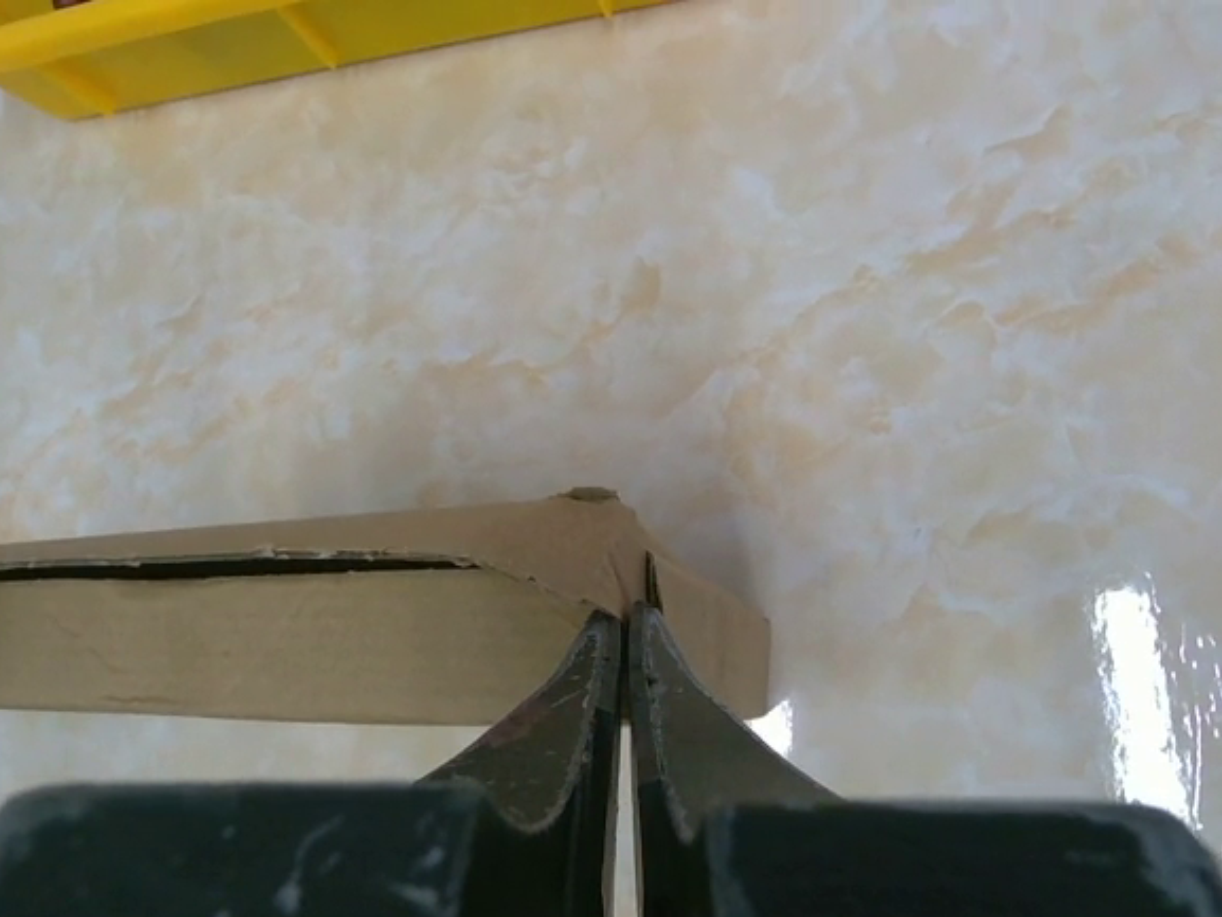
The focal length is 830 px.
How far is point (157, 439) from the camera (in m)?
0.36
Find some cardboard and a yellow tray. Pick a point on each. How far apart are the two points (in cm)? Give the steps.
Cardboard: pixel (403, 615), depth ≈ 16.4 cm
Yellow tray: pixel (92, 58), depth ≈ 35.2 cm
Gap across the image ≈ 28.8 cm
Depth gap = 35.2 - 16.4 = 18.8 cm
Total distance = sqrt(gap across the image^2 + depth gap^2) = sqrt(28.8^2 + 18.8^2) = 34.4 cm
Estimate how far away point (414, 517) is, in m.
0.17
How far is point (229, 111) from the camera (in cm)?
37.8
